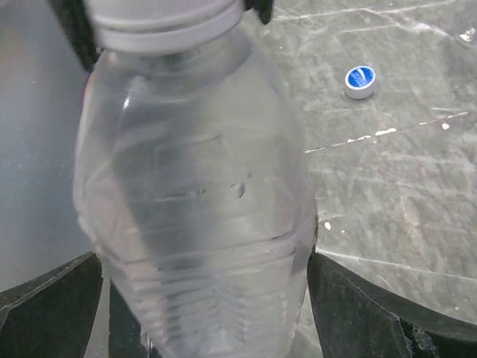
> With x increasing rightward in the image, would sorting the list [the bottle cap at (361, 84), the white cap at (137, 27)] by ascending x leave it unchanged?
no
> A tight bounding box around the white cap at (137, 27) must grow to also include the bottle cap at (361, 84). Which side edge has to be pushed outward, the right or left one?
right
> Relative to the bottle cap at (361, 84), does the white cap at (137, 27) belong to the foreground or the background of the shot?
the foreground
